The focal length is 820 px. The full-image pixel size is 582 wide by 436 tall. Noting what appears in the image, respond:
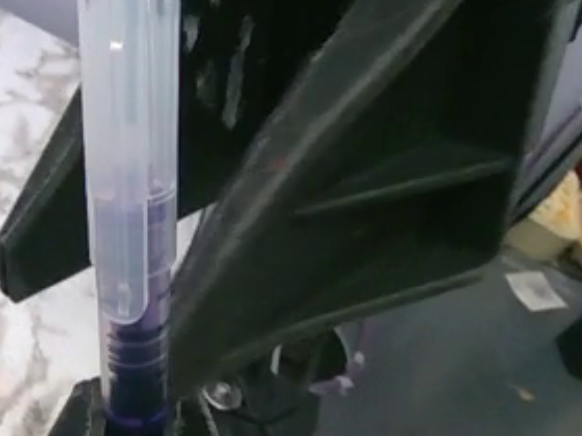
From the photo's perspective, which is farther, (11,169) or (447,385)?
(447,385)

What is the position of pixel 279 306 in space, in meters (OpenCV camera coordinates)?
(-0.002, 0.016, 0.144)

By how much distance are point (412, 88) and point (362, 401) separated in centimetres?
52.5

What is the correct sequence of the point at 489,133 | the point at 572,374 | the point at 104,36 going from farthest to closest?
the point at 572,374 → the point at 489,133 → the point at 104,36

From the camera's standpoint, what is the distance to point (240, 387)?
0.585 meters

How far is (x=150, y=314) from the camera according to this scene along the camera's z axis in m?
0.105

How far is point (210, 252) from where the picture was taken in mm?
128

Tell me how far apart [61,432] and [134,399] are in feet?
0.039

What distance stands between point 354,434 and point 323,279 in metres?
0.489

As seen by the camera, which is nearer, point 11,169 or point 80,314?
point 80,314

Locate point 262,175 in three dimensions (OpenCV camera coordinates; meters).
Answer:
(-0.005, -0.007, 0.131)

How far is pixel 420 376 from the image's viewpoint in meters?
0.705

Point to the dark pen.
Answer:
(131, 362)

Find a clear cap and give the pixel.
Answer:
(127, 61)

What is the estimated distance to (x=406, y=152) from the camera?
15.6 cm

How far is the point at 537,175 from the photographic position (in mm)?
862

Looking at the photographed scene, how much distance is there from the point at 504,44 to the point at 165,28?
8.2cm

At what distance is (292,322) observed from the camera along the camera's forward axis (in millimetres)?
147

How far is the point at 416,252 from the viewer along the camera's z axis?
6.61 inches
